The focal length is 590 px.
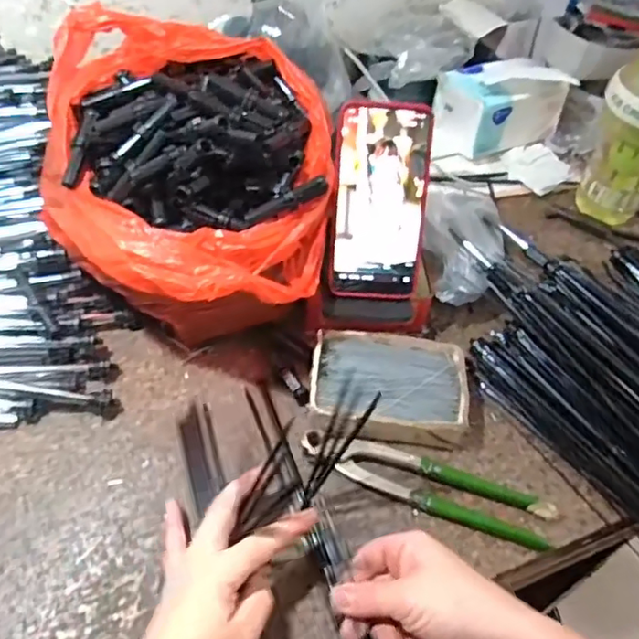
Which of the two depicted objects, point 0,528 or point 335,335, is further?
point 335,335

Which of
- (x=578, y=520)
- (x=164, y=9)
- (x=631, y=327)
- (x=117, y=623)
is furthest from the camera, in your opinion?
(x=164, y=9)

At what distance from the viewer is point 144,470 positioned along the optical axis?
1.557 ft

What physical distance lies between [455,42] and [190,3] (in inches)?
12.74

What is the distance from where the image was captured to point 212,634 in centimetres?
35.0

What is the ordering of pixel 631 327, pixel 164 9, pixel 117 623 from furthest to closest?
pixel 164 9 > pixel 631 327 > pixel 117 623

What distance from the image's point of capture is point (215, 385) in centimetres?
52.5

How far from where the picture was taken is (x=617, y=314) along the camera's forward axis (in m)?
0.551

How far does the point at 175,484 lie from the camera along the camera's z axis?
1.534ft

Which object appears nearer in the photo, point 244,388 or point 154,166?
point 154,166

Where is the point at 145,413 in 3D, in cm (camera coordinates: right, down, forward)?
(-14.5, 7.8, 50.6)

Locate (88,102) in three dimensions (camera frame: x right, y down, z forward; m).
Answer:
(-0.204, -0.193, 0.514)

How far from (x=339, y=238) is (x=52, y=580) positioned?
328 millimetres

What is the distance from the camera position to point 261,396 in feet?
1.706

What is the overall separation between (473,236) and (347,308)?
15.6 centimetres

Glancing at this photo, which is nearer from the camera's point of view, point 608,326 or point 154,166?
point 154,166

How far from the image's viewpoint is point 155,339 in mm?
552

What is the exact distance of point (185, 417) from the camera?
0.504 m

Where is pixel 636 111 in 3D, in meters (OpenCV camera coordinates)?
(0.324, -0.213, 0.574)

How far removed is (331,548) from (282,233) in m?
0.236

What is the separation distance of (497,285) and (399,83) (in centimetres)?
32.1

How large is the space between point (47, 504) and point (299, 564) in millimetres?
192

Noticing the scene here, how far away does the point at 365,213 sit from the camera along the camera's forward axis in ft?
1.617
